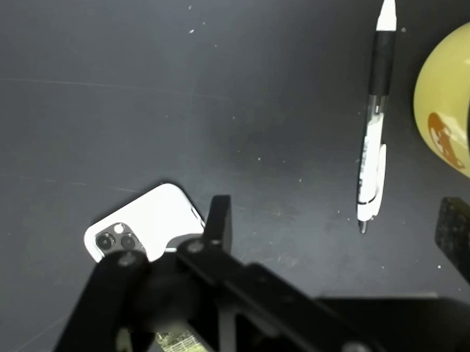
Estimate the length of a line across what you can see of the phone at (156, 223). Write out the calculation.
Real span ≈ 7.5 cm
Endpoints: (95, 259), (191, 203)
Apparent span = √((191 − 95)² + (259 − 203)²) = 111 px
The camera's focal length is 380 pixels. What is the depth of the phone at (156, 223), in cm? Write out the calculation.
Distance from the camera = focal length × real span ÷ apparent span = 380 × 7.5 ÷ 111 = 25.7 cm
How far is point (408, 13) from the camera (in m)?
0.216
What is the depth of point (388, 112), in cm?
23.0
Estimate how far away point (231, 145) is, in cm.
23.9
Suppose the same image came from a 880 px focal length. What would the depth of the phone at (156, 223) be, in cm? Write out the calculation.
Distance from the camera = focal length × real span ÷ apparent span = 880 × 7.5 ÷ 111 = 59.5 cm
